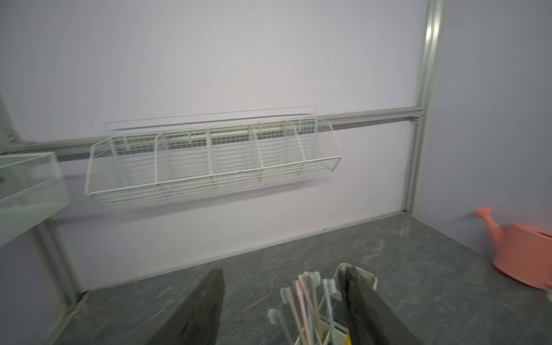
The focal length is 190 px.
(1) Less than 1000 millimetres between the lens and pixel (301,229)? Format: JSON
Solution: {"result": true}
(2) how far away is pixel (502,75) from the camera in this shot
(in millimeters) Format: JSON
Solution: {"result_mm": 538}
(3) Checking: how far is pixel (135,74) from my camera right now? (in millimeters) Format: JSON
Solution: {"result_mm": 469}
